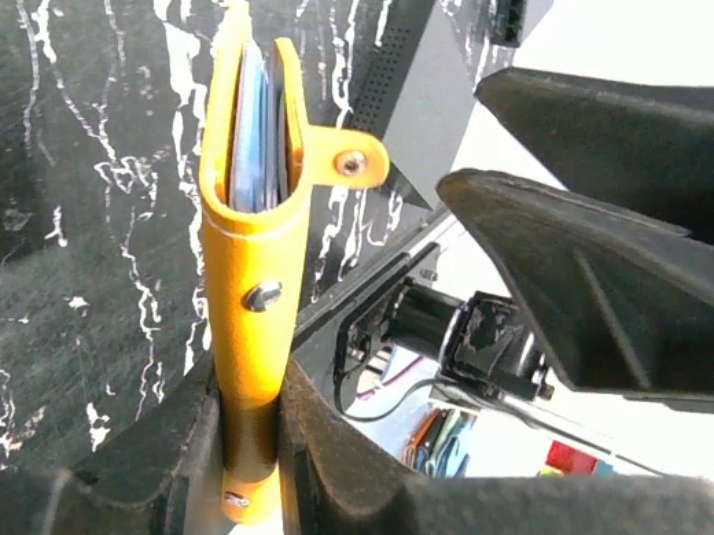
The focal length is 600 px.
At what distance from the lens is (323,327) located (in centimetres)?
45.5

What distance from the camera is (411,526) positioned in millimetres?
33

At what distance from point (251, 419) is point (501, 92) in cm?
12.1

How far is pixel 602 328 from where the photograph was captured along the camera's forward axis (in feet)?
0.602

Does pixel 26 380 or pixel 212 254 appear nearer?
pixel 212 254

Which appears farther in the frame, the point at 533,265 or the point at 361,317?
the point at 361,317

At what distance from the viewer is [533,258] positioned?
17.1 centimetres

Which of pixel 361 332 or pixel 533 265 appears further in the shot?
pixel 361 332

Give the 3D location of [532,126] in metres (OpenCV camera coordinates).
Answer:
(0.051, -0.041, 0.189)

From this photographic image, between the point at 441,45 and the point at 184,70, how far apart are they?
0.220 metres

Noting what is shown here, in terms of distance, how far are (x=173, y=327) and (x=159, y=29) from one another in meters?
0.137

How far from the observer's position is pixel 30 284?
0.646ft

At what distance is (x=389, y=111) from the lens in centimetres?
37.6

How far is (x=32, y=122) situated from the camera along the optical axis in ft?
0.589

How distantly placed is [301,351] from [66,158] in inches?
10.42

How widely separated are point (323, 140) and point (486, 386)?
0.438 meters

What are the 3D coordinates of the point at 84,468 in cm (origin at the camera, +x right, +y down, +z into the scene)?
(-3.6, 2.6, 7.2)

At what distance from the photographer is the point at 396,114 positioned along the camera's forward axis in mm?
380

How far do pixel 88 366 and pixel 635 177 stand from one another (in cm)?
21.2

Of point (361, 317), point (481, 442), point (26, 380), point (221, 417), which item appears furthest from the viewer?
point (481, 442)

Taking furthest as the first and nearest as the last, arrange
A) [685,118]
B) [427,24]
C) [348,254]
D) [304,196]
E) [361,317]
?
[361,317], [348,254], [427,24], [685,118], [304,196]

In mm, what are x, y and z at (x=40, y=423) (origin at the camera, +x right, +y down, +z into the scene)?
(-128, 63, 222)

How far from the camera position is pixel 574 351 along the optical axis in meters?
0.190
